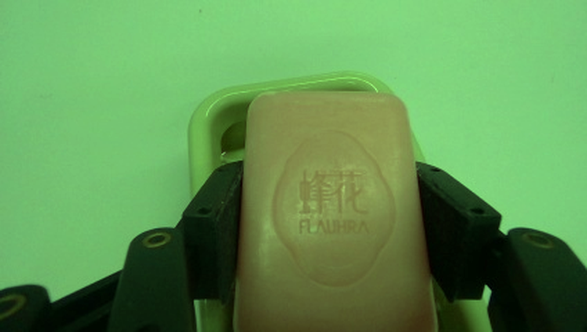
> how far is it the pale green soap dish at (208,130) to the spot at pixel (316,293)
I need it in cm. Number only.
7.3
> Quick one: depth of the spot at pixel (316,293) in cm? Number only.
7.2
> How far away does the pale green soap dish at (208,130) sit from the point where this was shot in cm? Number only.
11.6
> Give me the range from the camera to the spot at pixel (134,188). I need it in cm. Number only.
13.7
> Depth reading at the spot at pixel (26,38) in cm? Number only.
17.4
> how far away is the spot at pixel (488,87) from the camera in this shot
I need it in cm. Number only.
16.6
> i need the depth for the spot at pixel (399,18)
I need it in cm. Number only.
18.8
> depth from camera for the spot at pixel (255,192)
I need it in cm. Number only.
8.1
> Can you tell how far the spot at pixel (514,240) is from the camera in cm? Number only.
6.4
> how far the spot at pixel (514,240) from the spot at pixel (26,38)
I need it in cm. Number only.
24.8
